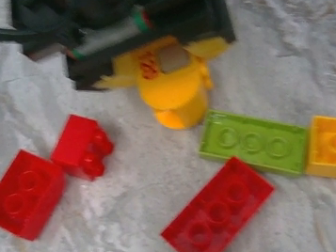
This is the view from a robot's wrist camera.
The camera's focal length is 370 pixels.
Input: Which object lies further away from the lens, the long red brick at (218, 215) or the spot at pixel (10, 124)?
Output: The spot at pixel (10, 124).
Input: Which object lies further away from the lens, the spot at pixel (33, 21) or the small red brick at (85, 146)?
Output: The small red brick at (85, 146).
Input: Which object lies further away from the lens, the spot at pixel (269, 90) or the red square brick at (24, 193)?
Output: The spot at pixel (269, 90).
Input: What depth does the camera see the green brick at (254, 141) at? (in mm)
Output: 232 mm.
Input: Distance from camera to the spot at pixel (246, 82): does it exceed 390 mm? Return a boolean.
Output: False
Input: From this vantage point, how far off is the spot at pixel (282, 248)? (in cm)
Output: 20.9 cm.
